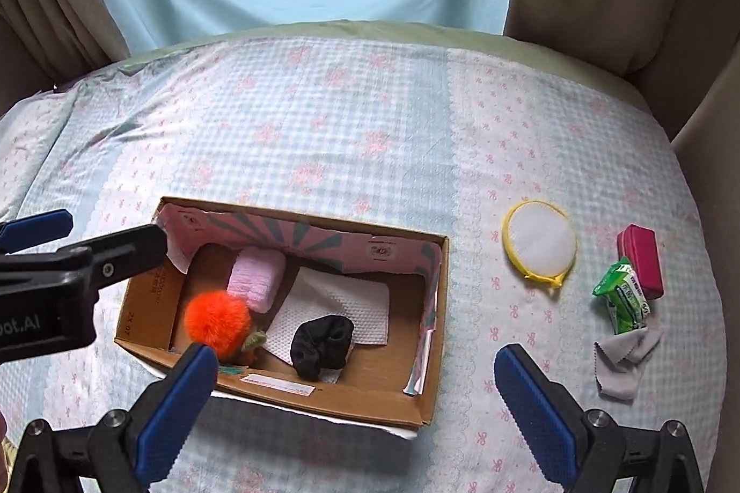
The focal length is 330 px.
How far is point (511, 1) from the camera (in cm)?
52.3
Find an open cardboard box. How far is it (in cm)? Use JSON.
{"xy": [396, 405], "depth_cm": 27.3}
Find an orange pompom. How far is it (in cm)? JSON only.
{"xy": [217, 320], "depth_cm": 31.2}
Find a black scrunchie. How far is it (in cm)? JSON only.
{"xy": [322, 347], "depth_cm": 32.5}
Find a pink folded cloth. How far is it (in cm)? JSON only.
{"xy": [256, 284], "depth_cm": 34.5}
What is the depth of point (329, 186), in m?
0.439
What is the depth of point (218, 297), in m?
0.328
